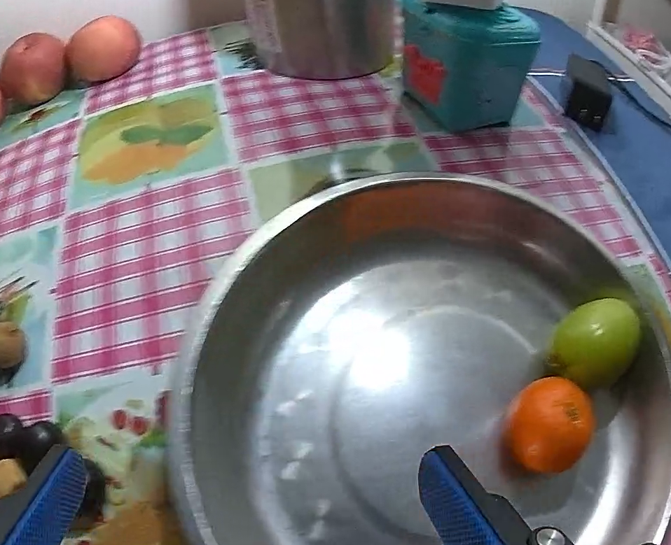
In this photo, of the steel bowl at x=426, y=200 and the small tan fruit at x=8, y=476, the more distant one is the steel bowl.
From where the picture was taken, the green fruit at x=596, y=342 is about 6.5 inches away.
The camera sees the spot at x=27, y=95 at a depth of 12.7 inches.
